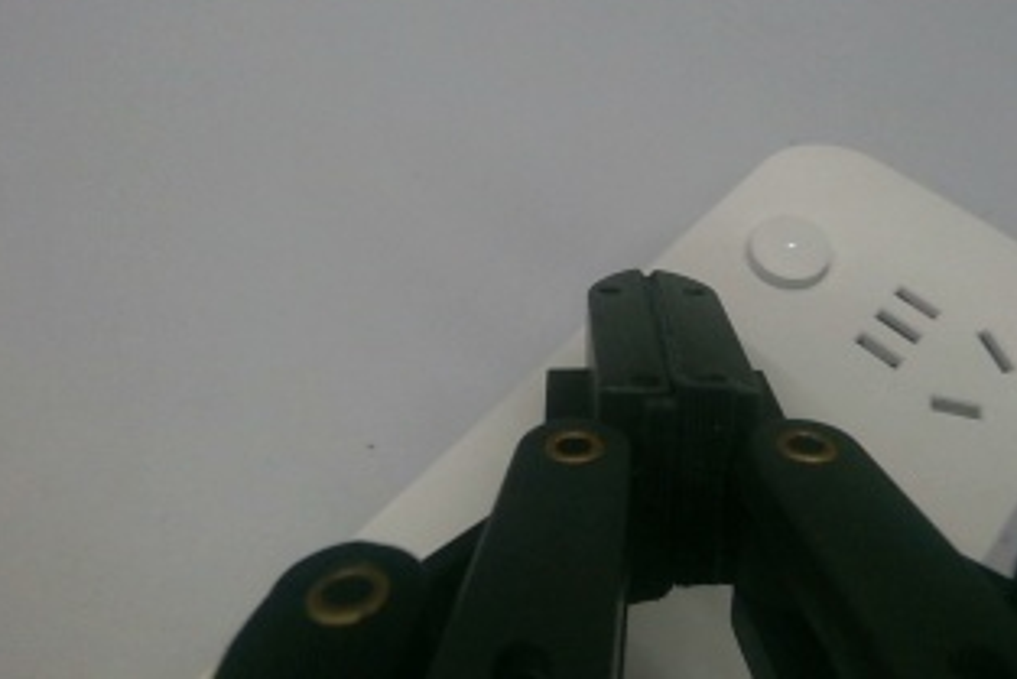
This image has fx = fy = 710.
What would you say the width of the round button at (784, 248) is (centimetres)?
1.5
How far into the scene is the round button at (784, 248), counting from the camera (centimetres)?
13.1
